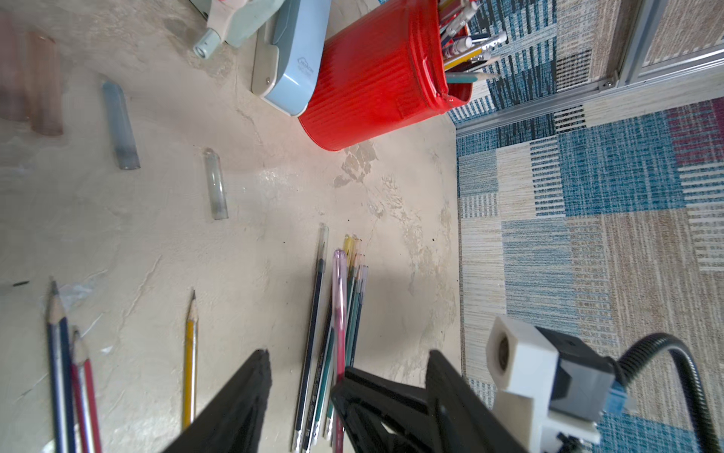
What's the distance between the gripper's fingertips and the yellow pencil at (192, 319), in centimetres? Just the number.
13.1
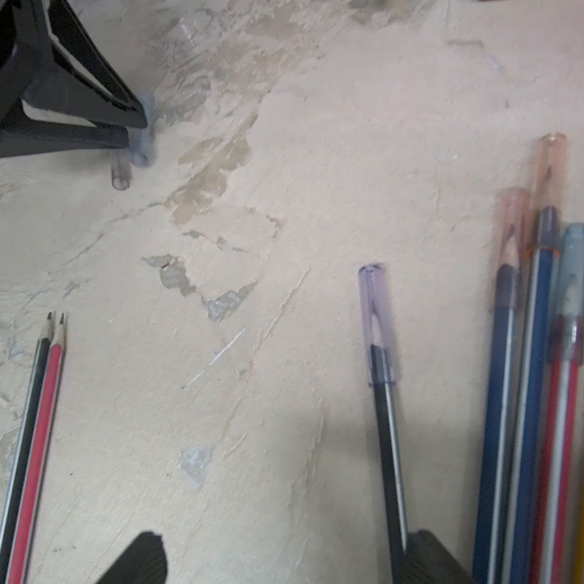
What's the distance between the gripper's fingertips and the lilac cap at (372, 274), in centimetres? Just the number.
10.7
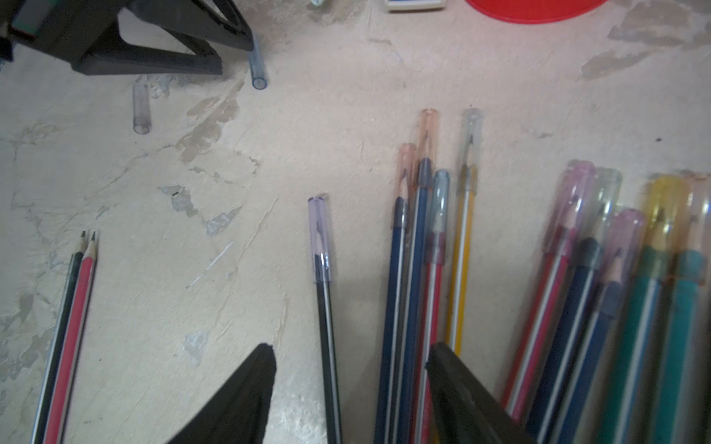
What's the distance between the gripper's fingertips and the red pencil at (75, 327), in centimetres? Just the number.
19.8
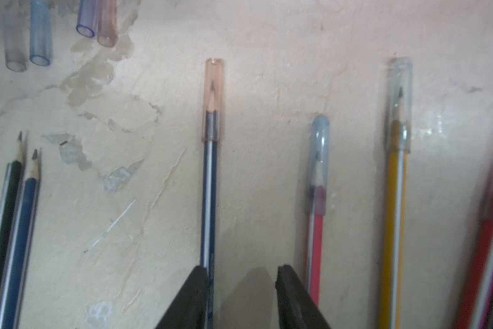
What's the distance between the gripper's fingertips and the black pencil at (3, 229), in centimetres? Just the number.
14.8
